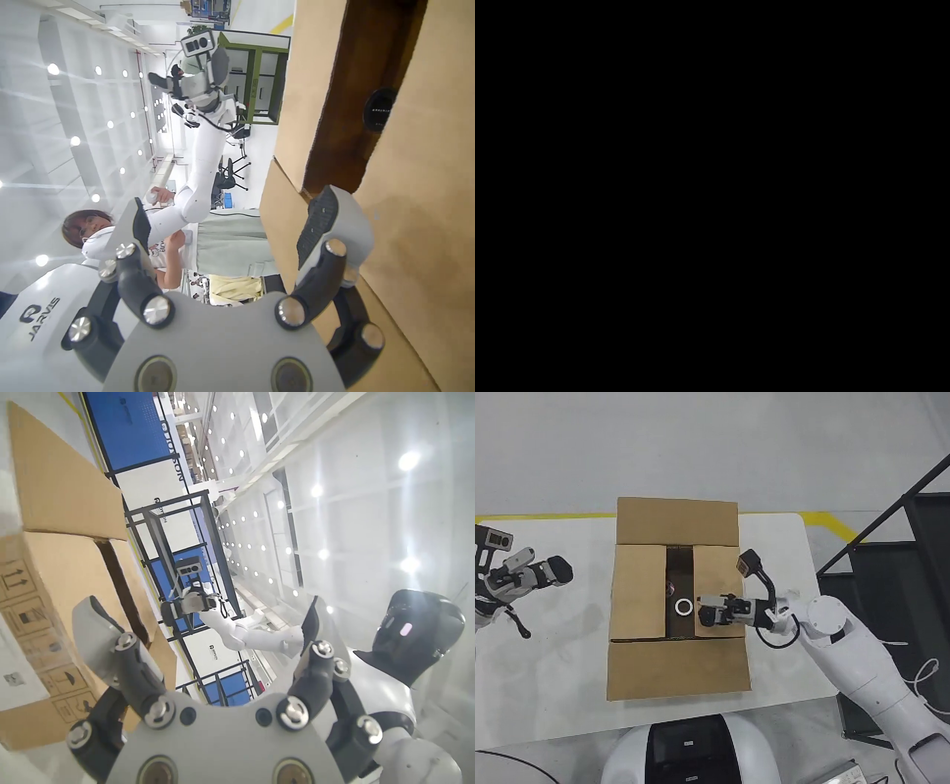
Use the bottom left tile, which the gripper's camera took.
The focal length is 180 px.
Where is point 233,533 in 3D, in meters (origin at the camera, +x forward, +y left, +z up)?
(7.340, -0.258, 2.382)

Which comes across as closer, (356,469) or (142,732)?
(142,732)

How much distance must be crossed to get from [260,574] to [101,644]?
756.4 cm

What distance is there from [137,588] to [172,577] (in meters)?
0.661

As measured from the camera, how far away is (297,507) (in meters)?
5.218

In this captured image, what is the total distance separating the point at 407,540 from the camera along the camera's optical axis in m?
3.491

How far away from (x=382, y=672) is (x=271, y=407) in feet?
19.784

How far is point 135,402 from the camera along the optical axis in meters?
2.219

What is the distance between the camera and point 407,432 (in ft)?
9.174

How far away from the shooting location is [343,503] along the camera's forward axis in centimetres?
417.3

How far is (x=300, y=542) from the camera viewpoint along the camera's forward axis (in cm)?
554.8

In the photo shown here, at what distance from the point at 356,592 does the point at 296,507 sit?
295.0 cm

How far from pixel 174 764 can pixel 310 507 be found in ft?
19.275

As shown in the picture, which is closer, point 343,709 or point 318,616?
point 343,709

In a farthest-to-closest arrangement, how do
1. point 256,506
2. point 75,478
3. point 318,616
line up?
point 256,506 → point 75,478 → point 318,616

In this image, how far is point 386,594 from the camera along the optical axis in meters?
4.088

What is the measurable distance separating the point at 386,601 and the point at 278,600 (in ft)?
11.480

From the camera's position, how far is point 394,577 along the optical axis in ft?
12.736

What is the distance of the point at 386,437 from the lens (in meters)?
3.061

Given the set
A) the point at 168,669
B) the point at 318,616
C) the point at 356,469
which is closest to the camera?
the point at 318,616

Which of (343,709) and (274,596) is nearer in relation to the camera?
(343,709)

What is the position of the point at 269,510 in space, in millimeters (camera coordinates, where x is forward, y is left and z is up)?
(5991, -1477, 2744)

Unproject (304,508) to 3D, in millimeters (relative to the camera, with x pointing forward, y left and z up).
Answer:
(5056, -2222, 2386)
